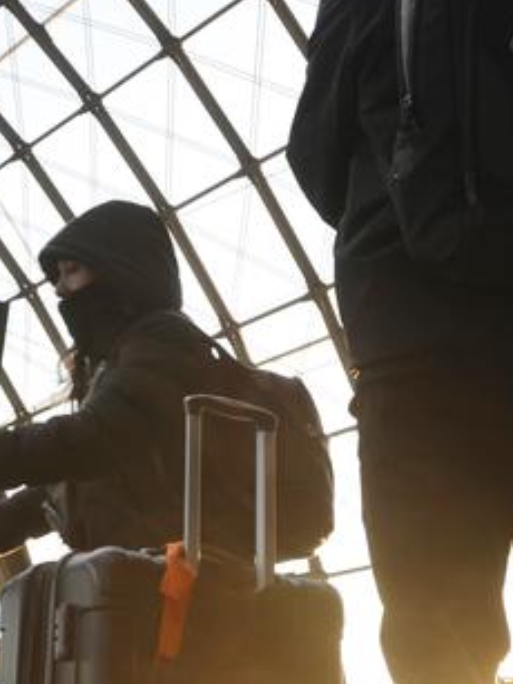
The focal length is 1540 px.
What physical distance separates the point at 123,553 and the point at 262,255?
60.7ft

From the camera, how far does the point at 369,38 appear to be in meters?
2.84

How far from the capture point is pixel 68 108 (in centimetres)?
2249

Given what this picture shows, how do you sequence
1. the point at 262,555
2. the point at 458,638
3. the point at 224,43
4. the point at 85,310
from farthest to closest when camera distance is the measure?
the point at 224,43 → the point at 85,310 → the point at 262,555 → the point at 458,638

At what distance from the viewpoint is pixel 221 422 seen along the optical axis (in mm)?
3453

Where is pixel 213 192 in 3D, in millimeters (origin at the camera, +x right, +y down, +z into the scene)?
(-596, -2050, 21378)

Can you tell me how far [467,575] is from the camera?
2675mm

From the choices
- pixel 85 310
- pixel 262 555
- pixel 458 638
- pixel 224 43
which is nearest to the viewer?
pixel 458 638

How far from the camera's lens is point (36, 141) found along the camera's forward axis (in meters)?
23.3

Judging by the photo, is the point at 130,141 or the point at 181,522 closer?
the point at 181,522

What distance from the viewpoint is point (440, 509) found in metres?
2.68

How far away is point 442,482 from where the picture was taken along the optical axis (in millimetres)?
2680

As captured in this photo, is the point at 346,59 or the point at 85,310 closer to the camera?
the point at 346,59

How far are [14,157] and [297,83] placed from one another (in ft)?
18.1

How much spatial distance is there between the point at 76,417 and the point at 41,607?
0.46 m

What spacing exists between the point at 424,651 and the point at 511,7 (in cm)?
111

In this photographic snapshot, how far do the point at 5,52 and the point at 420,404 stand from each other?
20836 mm

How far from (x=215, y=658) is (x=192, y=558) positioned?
0.22 m

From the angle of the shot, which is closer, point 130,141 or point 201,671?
point 201,671

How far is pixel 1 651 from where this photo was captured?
3375mm

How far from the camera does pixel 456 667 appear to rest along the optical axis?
2617mm

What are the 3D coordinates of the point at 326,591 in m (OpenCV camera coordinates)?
(0.15, 0.54, 3.33)

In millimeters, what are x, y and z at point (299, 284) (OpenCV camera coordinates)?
(594, -786, 21055)
